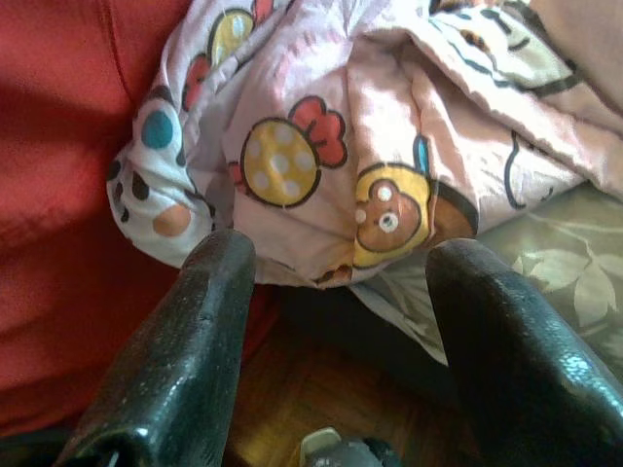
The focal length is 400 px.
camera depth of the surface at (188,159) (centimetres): 31.3
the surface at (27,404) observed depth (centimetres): 34.9
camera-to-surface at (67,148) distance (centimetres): 26.4
